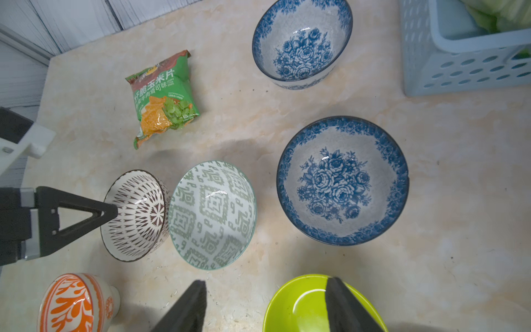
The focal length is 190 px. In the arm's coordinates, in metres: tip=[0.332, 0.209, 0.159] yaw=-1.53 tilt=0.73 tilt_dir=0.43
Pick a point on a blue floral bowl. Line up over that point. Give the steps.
Blue floral bowl: pixel (341, 181)
Going straight down, the gripper lands at: (301, 241)
Error right in the picture ≈ 0.051 m
Error up in the picture ≈ 0.069 m
Picture right, in the arm's axes = (cos(yaw), sin(yaw)) = (cos(-1.53), sin(-1.53)) = (0.041, -0.999)
Picture up, in the arm's axes = (-sin(yaw), cos(yaw)) = (0.999, 0.041)
Move = error right × picture right + error up × picture up = 0.051 × (0.041, -0.999) + 0.069 × (0.999, 0.041) = (0.071, -0.048) m
Target = tip + move = (0.332, 0.209) + (0.071, -0.048) = (0.403, 0.161) m
Length of the move = √(0.071² + (-0.048)²) = 0.086 m
Lined up to begin with (within 0.02 m)? 0.086 ≥ 0.02, so no
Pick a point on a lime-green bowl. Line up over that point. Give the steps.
Lime-green bowl: pixel (301, 310)
Going straight down, the gripper lands at: (301, 241)
Error right in the picture ≈ -0.001 m
Error up in the picture ≈ -0.067 m
Picture right, in the arm's axes = (cos(yaw), sin(yaw)) = (cos(-1.53), sin(-1.53)) = (0.041, -0.999)
Picture up, in the arm's axes = (-sin(yaw), cos(yaw)) = (0.999, 0.041)
Move = error right × picture right + error up × picture up = -0.001 × (0.041, -0.999) + (-0.067) × (0.999, 0.041) = (-0.067, -0.002) m
Target = tip + move = (0.332, 0.209) + (-0.067, -0.002) = (0.265, 0.207) m
Length of the move = √((-0.067)² + (-0.002)²) = 0.067 m
Lined up to begin with (within 0.02 m)? 0.067 ≥ 0.02, so no
